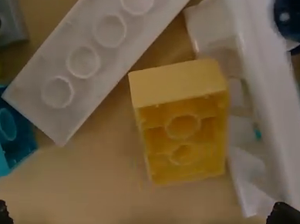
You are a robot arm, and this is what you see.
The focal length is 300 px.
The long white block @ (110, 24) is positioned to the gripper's left.
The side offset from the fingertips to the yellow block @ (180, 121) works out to 1.5 cm right.
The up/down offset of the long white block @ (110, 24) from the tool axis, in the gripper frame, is 5.1 cm up.
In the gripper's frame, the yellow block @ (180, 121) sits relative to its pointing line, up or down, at 2.2 cm up.
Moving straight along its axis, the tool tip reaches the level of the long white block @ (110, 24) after 5.0 cm.
